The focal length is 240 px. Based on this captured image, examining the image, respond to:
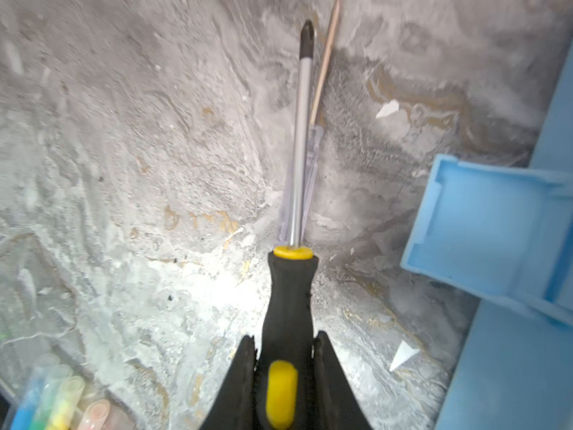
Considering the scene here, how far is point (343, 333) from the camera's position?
14.8 centimetres

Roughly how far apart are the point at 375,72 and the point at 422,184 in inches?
2.60

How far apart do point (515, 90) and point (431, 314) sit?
0.118 metres

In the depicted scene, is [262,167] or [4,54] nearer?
[262,167]

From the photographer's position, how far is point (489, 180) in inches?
3.82

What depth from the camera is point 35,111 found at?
19.2 centimetres

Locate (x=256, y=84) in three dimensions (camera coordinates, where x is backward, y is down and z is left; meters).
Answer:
(-0.154, -0.079, 0.020)

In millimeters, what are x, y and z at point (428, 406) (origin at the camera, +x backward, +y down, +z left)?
(-140, 101, -79)

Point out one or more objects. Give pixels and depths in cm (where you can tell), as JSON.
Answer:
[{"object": "box", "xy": [563, 223]}, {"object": "clear-handled screwdriver", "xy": [313, 164]}, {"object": "black-yellow screwdriver", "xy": [290, 290], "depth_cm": 8.4}]

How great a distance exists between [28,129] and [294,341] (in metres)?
0.273

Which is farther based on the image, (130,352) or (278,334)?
(130,352)

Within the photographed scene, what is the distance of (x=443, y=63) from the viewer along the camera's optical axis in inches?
5.23

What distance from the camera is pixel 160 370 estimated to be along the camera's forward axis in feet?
0.574

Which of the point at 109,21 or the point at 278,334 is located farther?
the point at 109,21

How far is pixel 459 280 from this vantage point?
0.102 meters

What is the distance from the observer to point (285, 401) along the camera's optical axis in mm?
78

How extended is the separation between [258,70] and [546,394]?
22.6 cm

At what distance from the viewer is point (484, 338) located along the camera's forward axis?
129 millimetres
